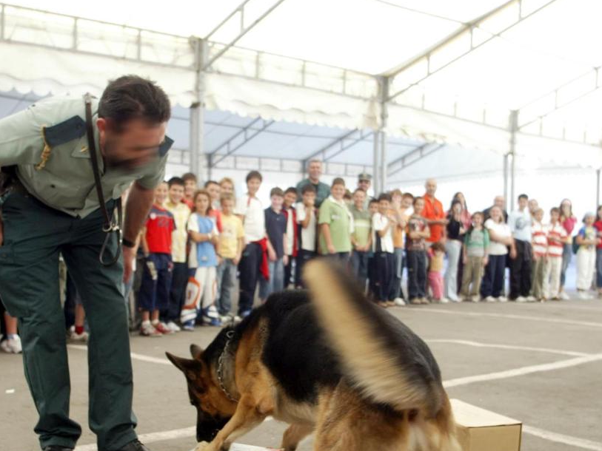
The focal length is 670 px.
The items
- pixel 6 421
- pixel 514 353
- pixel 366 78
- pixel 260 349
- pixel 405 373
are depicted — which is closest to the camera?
pixel 405 373

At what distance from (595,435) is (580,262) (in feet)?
39.2

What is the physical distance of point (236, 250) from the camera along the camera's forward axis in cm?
965

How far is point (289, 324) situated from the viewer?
3.04 metres

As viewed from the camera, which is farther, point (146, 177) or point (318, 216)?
point (318, 216)

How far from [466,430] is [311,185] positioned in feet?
26.8

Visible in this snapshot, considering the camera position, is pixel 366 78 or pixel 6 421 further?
pixel 366 78

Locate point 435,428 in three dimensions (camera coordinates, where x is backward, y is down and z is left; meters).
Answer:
(-2.46, 0.74, -0.49)

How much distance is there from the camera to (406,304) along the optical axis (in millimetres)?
12503

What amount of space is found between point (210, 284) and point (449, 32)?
26.2 ft

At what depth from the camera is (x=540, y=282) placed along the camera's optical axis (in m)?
14.2

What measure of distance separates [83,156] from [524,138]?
16.2 meters

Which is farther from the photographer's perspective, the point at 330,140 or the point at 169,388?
the point at 330,140

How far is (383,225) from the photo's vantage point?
11.8 m

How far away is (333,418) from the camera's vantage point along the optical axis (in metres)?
2.53

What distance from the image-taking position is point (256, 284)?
10336 millimetres

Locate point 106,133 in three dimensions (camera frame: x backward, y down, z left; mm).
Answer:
(-2983, -412, 870)

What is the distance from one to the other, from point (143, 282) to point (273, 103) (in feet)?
18.0

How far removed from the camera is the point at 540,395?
520cm

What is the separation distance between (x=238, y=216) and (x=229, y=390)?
22.1 feet

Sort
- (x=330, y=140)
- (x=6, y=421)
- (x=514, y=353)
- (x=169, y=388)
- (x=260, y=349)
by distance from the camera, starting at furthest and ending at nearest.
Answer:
(x=330, y=140) → (x=514, y=353) → (x=169, y=388) → (x=6, y=421) → (x=260, y=349)

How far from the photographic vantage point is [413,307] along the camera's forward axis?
12044mm

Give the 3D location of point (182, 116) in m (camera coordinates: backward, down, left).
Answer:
(-21.71, -3.54, 3.84)
